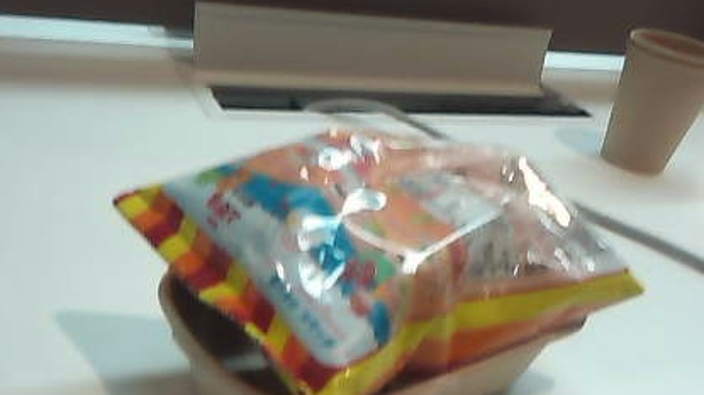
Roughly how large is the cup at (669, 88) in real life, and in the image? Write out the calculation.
Real size ~ 11.4 cm
Edges: (649, 173), (683, 36)
Size in pixels = sqrt((683 - 649)**2 + (173 - 36)**2) = 141 px
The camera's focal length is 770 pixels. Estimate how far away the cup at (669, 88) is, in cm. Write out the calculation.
Depth = focal length * real size / size in pixels = 770 * 11.4 / 141 = 62.3 cm
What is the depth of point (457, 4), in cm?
76.1
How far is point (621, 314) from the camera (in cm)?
44.2
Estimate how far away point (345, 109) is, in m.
0.650
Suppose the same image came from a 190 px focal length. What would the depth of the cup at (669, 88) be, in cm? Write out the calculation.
Depth = focal length * real size / size in pixels = 190 * 11.4 / 141 = 15.4 cm
